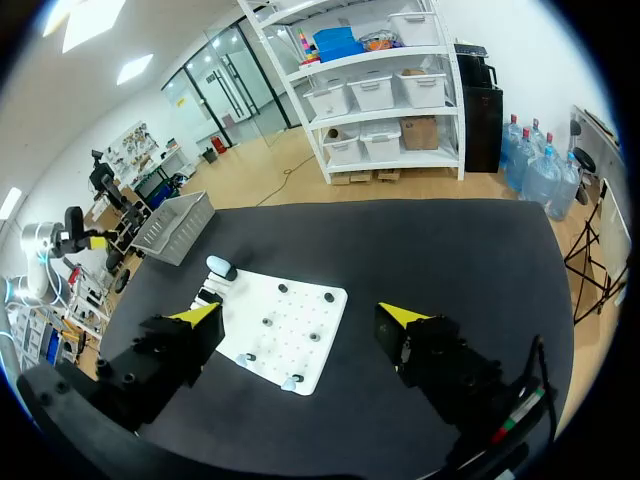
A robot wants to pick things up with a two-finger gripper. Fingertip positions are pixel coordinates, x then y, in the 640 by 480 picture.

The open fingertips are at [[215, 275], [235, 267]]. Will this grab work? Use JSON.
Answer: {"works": false, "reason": "finger_hits_object"}

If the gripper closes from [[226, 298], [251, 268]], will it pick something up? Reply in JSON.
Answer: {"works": false, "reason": "misses"}

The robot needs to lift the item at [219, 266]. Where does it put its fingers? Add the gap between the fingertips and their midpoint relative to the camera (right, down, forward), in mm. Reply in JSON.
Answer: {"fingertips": [[219, 282], [230, 261]], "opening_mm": 48, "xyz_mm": [-157, 72, 377]}

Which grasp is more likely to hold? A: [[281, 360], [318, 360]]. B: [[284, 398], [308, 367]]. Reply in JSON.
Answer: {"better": "B", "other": "misses"}

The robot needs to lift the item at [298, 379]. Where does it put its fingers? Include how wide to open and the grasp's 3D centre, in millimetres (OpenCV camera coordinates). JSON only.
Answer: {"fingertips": [[284, 380], [309, 385]], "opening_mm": 35, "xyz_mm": [-14, 184, 213]}

